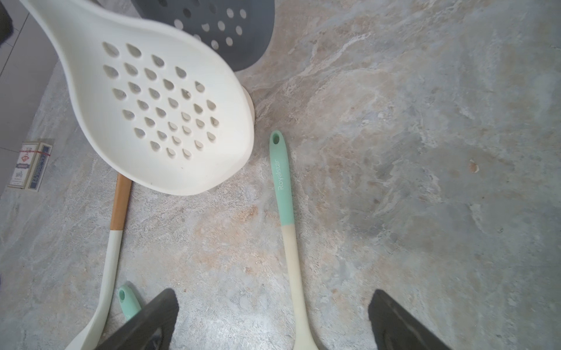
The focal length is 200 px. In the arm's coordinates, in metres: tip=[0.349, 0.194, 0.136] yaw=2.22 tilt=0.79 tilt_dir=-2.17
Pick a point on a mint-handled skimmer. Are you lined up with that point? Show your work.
Mint-handled skimmer: pixel (280, 181)
Where the gripper would land if lowered vertically: (308, 269)
Gap right in the picture ~ -0.026 m
Gap up in the picture ~ 0.087 m
Picture right, in the arm's axes = (cos(yaw), sin(yaw)) = (cos(2.22), sin(2.22)) = (-0.605, 0.797)
Picture up, in the arm's axes = (-sin(yaw), cos(yaw)) = (-0.797, -0.605)
Move = gap right * picture right + gap up * picture up = -0.026 * (-0.605, 0.797) + 0.087 * (-0.797, -0.605) = (-0.054, -0.073) m
New position = tip + move = (0.349, 0.194) + (-0.054, -0.073) = (0.295, 0.121) m
Length of the move = sqrt((-0.054)**2 + (-0.073)**2) = 0.091 m
Lined up (within 0.02 m)? 0.091 >= 0.02, so no
